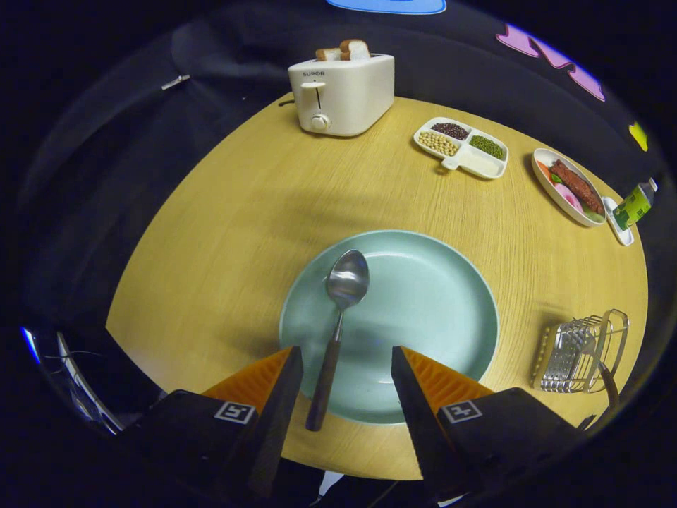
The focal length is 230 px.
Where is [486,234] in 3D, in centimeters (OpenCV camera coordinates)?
(18.1, -2.8, 23.5)

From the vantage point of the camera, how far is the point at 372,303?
0.694 feet

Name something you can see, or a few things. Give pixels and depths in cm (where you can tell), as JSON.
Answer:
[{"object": "wire cutlery holder", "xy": [579, 353]}, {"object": "toaster", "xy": [341, 92], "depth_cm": 25.5}, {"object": "plate", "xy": [429, 303], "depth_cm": 20.3}, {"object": "spoon", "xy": [336, 331], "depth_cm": 19.2}, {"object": "desk", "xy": [225, 212], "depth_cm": 30.1}]

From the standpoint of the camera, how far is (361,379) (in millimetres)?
177

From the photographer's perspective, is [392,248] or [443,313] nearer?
[443,313]

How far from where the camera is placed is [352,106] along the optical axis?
0.933ft

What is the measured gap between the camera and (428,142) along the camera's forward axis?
30.8cm

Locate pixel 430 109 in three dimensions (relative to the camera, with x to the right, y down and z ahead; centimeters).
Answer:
(21.3, -40.0, 40.1)

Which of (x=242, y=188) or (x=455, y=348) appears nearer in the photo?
(x=455, y=348)

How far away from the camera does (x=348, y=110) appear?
0.29 meters

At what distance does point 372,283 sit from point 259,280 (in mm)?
125

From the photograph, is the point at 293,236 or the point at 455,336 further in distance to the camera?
the point at 293,236

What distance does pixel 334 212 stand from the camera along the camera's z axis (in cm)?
27.5

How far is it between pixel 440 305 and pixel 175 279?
337 mm

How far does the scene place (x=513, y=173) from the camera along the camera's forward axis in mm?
280

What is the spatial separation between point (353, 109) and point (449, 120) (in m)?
0.22

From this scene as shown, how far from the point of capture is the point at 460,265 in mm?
203

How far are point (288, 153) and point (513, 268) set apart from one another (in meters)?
0.39
